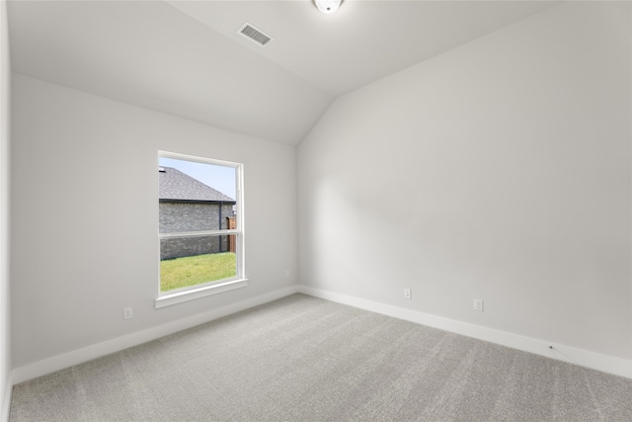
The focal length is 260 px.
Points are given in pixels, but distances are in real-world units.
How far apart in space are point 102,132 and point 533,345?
14.7 feet

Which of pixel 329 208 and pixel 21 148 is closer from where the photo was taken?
pixel 21 148

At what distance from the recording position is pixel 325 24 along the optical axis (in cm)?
247

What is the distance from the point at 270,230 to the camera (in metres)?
4.07

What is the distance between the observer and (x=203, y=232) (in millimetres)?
3355

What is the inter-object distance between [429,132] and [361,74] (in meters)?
1.13

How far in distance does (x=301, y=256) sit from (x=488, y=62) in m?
3.48

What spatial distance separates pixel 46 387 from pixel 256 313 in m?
1.94

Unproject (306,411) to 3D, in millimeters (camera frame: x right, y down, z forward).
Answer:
(-62, 1329, 1746)

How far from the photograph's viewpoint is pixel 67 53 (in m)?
2.16

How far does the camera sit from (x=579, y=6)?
86.5 inches

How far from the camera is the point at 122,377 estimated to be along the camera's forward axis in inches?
84.0

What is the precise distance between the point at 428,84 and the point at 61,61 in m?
3.51

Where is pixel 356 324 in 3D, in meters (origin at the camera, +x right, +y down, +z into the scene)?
(0.48, 1.33, 3.08)

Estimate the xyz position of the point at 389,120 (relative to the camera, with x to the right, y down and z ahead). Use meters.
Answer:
(0.93, -1.15, 3.34)

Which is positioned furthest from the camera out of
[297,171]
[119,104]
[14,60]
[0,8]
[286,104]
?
[297,171]

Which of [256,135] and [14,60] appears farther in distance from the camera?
[256,135]

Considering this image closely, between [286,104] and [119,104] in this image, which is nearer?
[119,104]

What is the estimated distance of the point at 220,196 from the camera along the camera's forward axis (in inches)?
143

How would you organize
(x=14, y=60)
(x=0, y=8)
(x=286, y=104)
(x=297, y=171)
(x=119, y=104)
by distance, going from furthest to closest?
(x=297, y=171) → (x=286, y=104) → (x=119, y=104) → (x=14, y=60) → (x=0, y=8)

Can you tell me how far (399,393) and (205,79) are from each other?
3410mm

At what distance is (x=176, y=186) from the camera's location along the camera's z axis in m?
3.15

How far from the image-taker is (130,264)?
268 cm
